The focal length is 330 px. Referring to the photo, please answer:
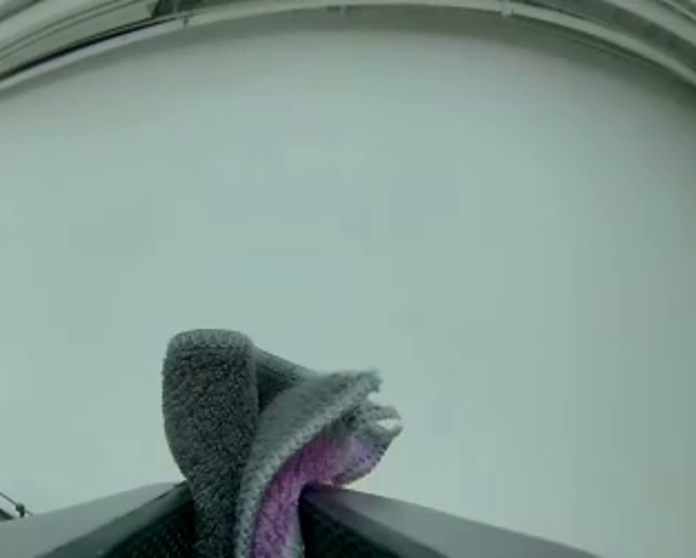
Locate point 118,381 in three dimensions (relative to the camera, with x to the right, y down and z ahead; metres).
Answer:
(-0.553, 0.247, 0.665)

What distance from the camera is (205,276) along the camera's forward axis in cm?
79.1

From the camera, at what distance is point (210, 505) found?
0.08 m

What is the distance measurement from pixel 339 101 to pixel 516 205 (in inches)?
24.12

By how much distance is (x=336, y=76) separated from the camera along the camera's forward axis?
109.4cm

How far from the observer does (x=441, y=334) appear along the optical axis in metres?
0.79

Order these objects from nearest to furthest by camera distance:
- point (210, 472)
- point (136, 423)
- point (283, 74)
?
1. point (210, 472)
2. point (136, 423)
3. point (283, 74)

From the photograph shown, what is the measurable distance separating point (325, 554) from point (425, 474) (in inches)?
27.65

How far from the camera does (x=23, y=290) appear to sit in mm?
723

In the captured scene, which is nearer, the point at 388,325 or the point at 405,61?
the point at 388,325

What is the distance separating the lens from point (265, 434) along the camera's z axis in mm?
88

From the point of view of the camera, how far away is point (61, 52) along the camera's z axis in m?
1.07

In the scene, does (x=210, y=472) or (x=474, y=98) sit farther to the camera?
(x=474, y=98)

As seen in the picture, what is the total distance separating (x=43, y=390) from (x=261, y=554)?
3.221 ft

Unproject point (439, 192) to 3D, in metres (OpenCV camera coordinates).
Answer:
(0.251, -0.234, 0.938)

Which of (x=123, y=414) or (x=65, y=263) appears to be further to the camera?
(x=65, y=263)

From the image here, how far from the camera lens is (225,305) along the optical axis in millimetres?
767

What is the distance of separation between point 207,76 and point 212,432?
1.35 m

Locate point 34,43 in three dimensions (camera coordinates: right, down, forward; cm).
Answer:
(-136.8, -122.5, 99.4)

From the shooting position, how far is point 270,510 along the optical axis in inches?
3.08

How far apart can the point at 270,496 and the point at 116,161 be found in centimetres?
121.2

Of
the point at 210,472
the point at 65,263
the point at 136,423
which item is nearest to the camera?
the point at 210,472

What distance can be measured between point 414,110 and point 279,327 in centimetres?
80.3
